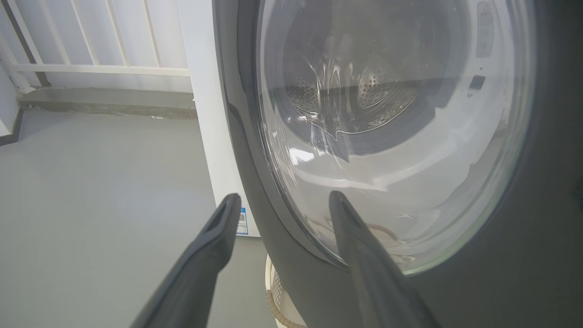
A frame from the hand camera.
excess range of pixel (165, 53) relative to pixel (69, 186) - 28.9 centimeters
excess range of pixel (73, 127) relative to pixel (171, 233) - 44.8 centimeters
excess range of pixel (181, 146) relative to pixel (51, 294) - 50.8 centimeters
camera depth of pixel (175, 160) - 89.3 centimeters
